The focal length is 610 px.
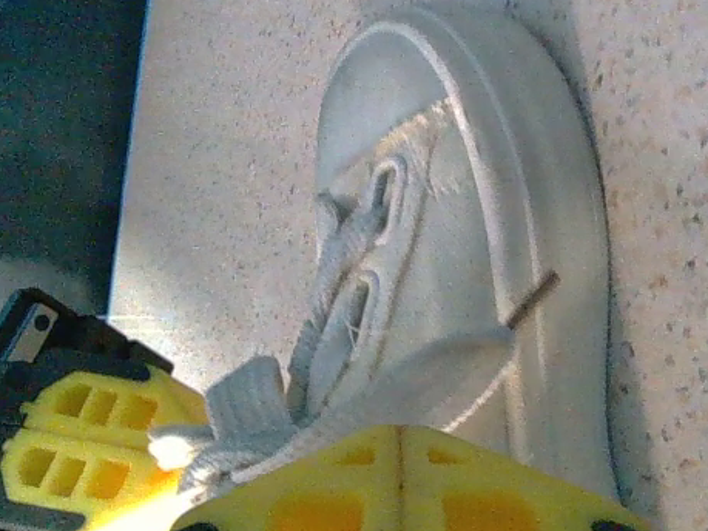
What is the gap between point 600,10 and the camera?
0.16m

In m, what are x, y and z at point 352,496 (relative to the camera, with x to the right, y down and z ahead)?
(0.000, 0.027, 0.073)

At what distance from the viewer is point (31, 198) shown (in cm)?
67.5

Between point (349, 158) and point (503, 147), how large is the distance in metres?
0.05

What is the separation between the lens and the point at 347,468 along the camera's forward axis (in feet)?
0.26

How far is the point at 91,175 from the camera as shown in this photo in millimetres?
698

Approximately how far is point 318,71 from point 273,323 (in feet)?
0.44

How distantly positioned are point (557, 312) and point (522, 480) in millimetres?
77

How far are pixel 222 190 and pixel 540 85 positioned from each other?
0.933 feet

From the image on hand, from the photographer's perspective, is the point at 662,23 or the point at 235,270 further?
the point at 235,270

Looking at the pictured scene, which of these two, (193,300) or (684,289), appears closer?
(684,289)

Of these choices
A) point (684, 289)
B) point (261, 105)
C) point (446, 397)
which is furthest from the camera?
point (261, 105)

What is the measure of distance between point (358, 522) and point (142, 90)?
2.051 ft

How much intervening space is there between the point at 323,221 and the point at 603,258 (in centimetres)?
8.4

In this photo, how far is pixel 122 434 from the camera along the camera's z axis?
7.22 inches

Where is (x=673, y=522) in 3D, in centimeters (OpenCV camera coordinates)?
(7.7, 6.2, 14.2)

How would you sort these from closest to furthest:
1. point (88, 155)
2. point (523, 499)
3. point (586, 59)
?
point (523, 499) < point (586, 59) < point (88, 155)

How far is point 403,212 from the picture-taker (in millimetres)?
150

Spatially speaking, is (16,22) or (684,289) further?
(16,22)

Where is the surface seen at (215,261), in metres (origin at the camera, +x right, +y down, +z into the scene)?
(-0.093, -0.003, 0.415)

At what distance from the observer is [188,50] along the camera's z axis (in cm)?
49.3

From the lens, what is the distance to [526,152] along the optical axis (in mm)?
147

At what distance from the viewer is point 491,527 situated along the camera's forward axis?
0.07 metres
